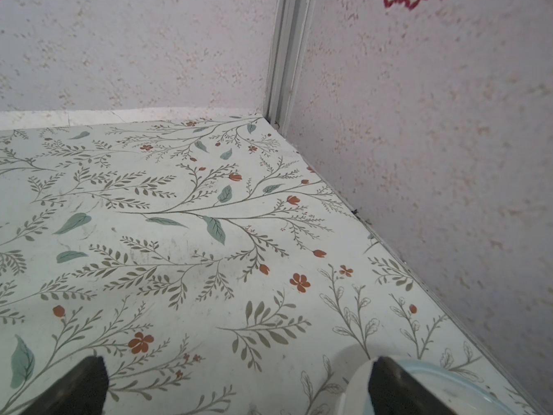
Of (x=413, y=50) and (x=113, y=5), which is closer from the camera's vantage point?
(x=413, y=50)

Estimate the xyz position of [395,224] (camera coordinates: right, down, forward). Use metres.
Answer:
(0.140, 0.020, 0.355)

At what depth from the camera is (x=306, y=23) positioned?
1.496 ft

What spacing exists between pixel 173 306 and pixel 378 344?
0.151 m

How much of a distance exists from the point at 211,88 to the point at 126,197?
0.938 ft

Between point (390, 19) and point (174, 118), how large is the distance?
1.127ft

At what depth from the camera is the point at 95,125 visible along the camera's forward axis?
38.3 centimetres

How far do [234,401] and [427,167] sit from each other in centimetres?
27.5

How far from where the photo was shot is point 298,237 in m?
0.277

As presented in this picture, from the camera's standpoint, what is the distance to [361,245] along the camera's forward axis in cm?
28.3

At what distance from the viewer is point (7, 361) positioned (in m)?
0.146

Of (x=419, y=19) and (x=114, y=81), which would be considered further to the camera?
(x=114, y=81)

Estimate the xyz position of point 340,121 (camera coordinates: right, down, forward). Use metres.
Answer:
(0.088, -0.114, 0.419)

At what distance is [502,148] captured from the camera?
0.253 metres

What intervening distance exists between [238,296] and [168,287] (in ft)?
0.183

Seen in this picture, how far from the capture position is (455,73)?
0.279 meters

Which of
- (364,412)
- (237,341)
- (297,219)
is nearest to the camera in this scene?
(364,412)

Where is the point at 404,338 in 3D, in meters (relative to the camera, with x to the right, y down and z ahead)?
(0.092, 0.090, 0.216)

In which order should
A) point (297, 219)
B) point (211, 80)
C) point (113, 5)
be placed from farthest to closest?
point (211, 80)
point (113, 5)
point (297, 219)

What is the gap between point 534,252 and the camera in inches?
9.47

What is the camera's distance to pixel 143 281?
0.207 m

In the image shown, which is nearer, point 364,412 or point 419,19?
point 364,412

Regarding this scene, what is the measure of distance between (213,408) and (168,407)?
2.6cm
